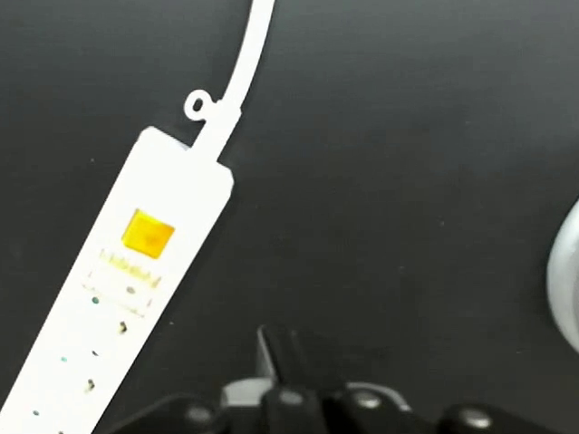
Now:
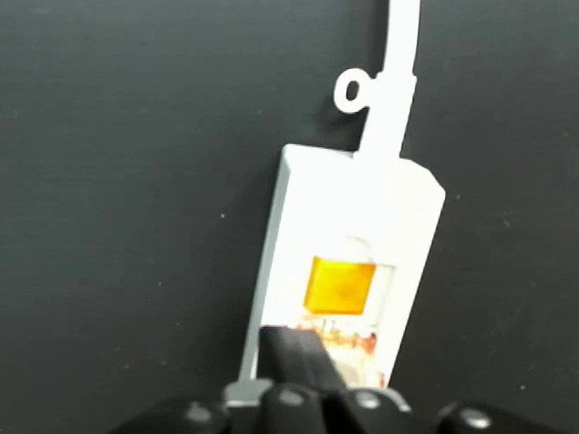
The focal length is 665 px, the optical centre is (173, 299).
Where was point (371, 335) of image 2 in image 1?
[159, 277]
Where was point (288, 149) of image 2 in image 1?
[148, 130]
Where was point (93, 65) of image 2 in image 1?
[32, 17]
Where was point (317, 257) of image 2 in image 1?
[137, 209]
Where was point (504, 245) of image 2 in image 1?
[275, 251]
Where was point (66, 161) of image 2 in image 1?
out of view
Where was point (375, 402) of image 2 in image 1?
on the gripper
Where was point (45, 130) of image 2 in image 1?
out of view
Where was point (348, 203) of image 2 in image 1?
[168, 178]
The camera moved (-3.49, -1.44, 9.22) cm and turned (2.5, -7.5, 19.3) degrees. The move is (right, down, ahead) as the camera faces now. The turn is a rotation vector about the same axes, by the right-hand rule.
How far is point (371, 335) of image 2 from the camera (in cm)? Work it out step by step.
In image 1: (159, 277)
Lens distortion: small
With the camera's turn undone = (159, 277) rotated by (-2.5, 7.5, -19.3) degrees = (243, 297)
Disparity in x = 243 - 371 = -128 px
Pixels from centre = 243 - 173 = 70 px
Depth = (focal length · move right - pixels from centre · move ahead) / disparity = (665 · (-3.49) - 70 · 9.22) / (-128) = (-2320.85 - 645.4) / (-128) = -2966.25 / (-128) = 23.2 cm
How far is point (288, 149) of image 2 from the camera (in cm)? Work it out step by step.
In image 1: (148, 130)
Lens distortion: small
With the camera's turn undone = (148, 130) rotated by (-2.5, 7.5, -19.3) degrees = (184, 163)
Disparity in x = 184 - 288 = -104 px
Pixels from centre = 184 - 173 = 11 px
Depth = (focal length · move right - pixels from centre · move ahead) / disparity = (665 · (-3.49) - 11 · 9.22) / (-104) = (-2320.85 - 101.42) / (-104) = -2422.27 / (-104) = 23.3 cm
